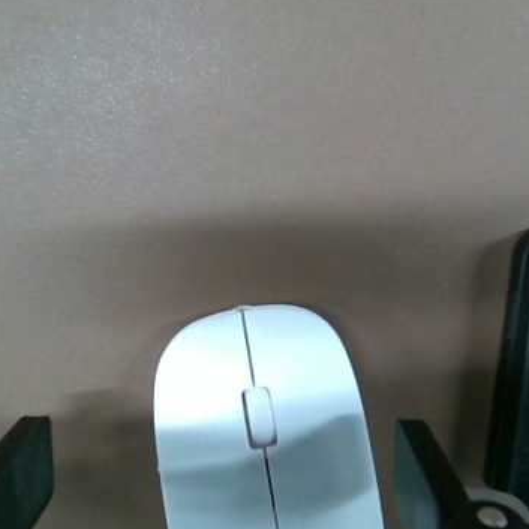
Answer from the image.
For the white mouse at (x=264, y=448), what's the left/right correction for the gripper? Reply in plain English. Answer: The arm's lateral step to align the jaws with the white mouse at (x=264, y=448) is 0.4 in to the right.
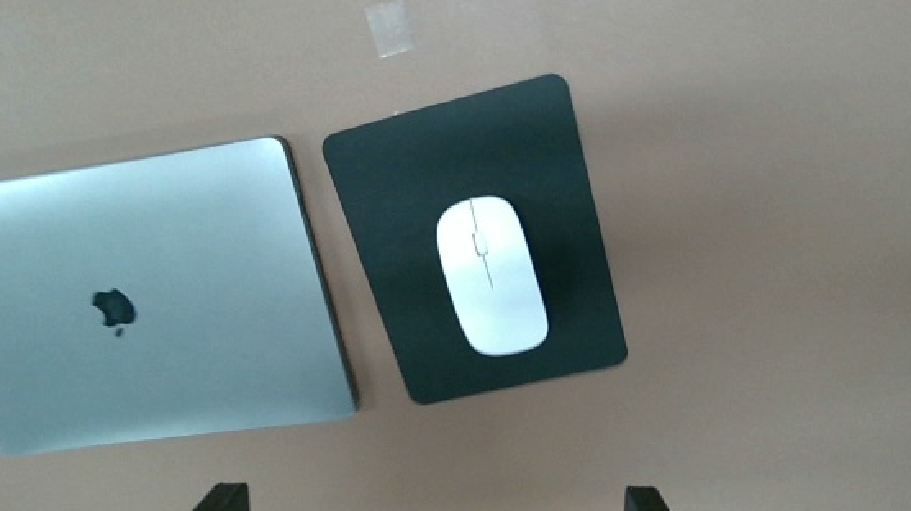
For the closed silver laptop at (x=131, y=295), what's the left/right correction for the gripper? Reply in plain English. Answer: The arm's lateral step to align the jaws with the closed silver laptop at (x=131, y=295) is 9.3 in to the left.
